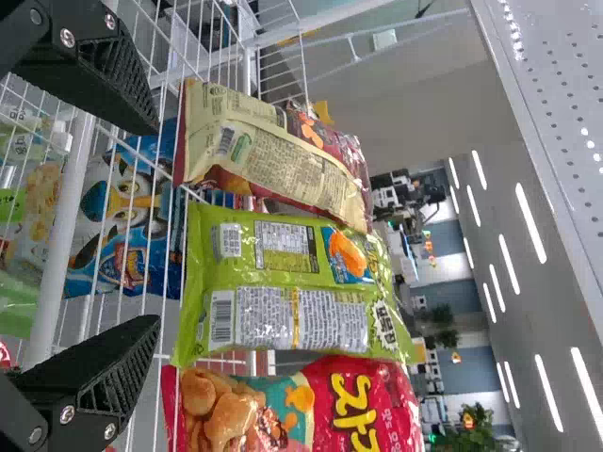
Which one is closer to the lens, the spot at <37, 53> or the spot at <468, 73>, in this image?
The spot at <37, 53>
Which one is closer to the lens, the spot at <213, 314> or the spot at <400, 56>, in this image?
The spot at <213, 314>
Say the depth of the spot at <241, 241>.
362 mm
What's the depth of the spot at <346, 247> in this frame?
404 mm
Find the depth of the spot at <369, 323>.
365 mm
